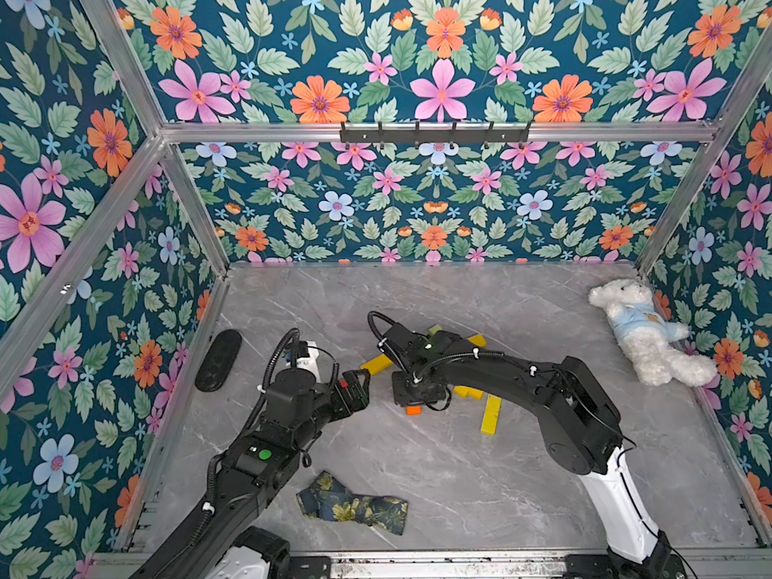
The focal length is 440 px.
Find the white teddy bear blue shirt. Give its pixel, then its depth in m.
(646, 338), 0.964 m
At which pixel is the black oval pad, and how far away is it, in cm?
(223, 347), 101.9 cm
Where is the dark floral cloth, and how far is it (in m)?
(326, 497), 0.807 m
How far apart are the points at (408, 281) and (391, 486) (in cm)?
54.3
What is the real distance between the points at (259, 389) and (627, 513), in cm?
53.3
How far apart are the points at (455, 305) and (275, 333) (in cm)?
45.4
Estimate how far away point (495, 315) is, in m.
1.121
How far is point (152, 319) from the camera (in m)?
0.967
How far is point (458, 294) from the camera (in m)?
1.174
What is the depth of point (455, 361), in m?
0.663
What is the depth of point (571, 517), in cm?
81.7
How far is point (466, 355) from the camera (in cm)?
65.0
